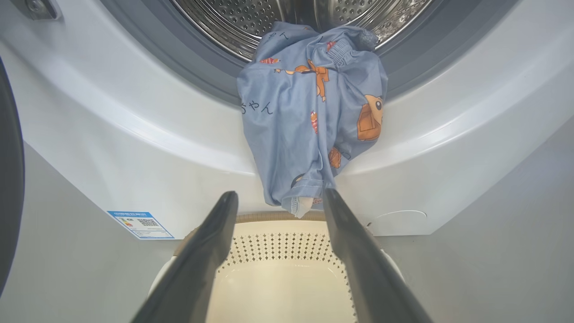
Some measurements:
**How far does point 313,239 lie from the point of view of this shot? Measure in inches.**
14.9 in

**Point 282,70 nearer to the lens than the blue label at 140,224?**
yes

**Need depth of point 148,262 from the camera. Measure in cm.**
42.4 cm

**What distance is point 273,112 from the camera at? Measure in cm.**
20.5 cm

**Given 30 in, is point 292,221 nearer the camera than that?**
yes

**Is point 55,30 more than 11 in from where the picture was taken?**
no

